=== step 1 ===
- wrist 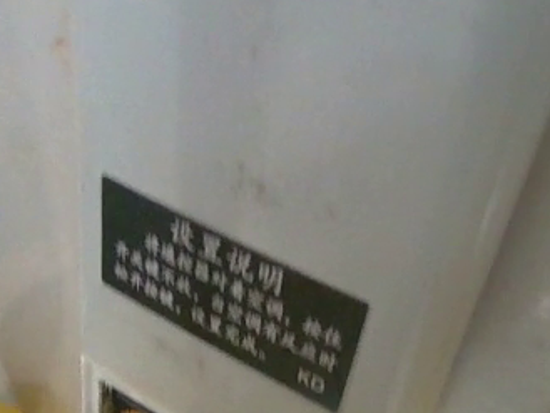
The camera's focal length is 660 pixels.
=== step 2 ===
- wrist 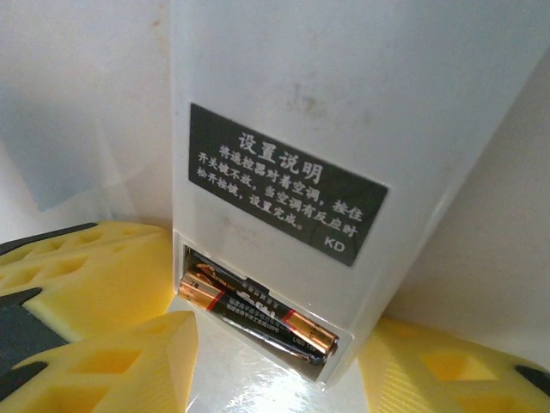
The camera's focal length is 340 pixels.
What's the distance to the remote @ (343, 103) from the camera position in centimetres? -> 4.6 cm
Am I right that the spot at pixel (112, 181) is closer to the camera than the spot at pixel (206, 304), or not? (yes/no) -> no
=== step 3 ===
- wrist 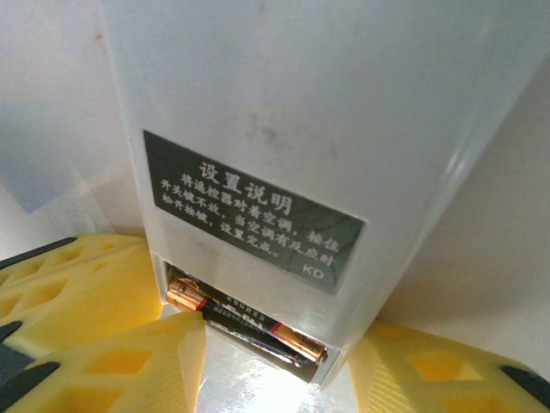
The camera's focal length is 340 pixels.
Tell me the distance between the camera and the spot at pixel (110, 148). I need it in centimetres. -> 9.3 cm
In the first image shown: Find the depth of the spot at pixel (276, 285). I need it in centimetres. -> 7.1 cm
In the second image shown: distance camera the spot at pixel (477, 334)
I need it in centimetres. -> 7.4 cm
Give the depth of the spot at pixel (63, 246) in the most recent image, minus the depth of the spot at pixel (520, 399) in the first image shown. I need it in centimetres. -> 3.1 cm
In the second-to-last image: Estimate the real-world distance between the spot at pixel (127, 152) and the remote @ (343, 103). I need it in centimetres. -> 8.4 cm
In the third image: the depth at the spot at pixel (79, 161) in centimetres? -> 10.4 cm
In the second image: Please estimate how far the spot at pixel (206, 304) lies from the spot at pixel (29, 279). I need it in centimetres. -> 5.2 cm
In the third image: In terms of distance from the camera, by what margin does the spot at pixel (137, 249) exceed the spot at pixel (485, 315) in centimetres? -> 3.2 cm
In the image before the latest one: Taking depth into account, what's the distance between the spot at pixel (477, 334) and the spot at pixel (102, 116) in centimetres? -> 11.9 cm
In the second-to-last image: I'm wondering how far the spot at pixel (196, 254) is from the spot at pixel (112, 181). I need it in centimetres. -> 5.8 cm
